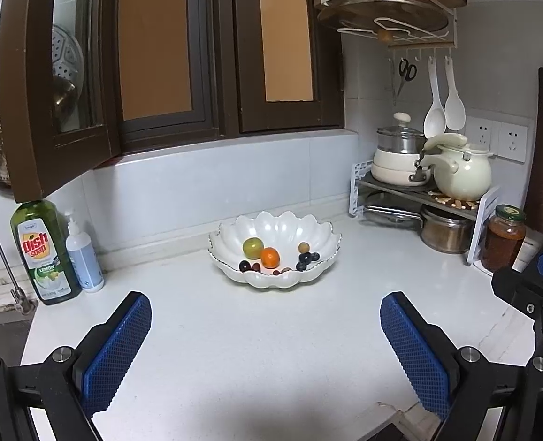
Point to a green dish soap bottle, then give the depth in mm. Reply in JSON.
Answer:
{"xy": [43, 254], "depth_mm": 449}

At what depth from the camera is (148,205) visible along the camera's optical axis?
637 mm

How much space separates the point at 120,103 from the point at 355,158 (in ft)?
2.34

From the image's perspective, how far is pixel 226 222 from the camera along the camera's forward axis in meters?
0.69

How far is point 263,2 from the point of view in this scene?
25.68 inches

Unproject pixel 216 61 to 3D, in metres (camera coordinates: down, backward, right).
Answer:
(-0.419, -0.672, -0.145)

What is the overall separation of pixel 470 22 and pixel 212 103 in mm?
778

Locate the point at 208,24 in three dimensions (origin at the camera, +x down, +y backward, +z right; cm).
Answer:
(-54.3, -65.3, -17.4)

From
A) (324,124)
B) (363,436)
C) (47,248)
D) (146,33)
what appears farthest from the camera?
(324,124)

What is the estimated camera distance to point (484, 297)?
45.9 centimetres

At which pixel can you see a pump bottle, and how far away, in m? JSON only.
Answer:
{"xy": [84, 254], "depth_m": 0.506}

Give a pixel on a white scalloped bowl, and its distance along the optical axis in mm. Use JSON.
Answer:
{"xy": [274, 231], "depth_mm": 729}

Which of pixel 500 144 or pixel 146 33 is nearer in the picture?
pixel 500 144

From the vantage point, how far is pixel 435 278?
0.54 meters

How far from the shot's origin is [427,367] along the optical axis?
2.79 inches

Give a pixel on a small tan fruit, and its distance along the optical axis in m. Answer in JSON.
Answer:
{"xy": [304, 246], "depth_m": 0.664}

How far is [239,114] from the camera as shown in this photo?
0.73 m

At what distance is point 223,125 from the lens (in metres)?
0.73

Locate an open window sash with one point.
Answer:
(47, 49)

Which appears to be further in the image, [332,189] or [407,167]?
[332,189]

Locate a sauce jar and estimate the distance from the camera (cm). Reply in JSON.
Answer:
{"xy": [502, 237], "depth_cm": 48.2}

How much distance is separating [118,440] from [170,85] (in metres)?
0.80

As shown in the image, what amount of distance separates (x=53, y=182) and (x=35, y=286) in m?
0.31
